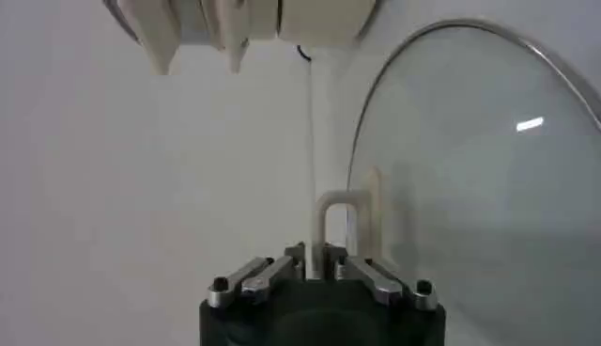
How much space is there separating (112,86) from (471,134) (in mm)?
637

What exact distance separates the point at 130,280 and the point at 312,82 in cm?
49.8

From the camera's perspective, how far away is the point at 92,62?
590 millimetres

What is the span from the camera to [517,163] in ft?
0.42

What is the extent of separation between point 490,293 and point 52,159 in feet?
2.25

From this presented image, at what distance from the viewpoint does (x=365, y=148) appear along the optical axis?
31.1 centimetres

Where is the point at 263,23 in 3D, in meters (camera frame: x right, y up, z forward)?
(-0.031, 0.131, 0.270)

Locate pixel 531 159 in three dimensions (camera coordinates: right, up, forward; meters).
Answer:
(0.093, 0.006, 0.123)

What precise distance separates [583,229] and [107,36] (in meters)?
0.74

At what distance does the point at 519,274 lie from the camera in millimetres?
129

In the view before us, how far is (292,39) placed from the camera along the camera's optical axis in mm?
308

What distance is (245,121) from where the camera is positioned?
60.2cm

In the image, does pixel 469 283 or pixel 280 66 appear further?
pixel 280 66

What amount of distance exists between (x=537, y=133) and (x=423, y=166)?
3.42 inches

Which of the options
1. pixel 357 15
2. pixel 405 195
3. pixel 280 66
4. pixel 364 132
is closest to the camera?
pixel 405 195

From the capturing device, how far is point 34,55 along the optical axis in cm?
57.7

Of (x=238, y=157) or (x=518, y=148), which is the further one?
(x=238, y=157)

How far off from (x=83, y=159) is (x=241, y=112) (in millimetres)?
304

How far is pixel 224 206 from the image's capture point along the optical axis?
1.905 ft

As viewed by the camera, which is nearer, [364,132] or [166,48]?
[166,48]

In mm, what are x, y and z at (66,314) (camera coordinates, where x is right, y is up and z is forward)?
(-404, -245, 535)

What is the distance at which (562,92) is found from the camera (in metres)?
0.11

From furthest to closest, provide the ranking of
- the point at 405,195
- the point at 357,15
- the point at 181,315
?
1. the point at 181,315
2. the point at 357,15
3. the point at 405,195
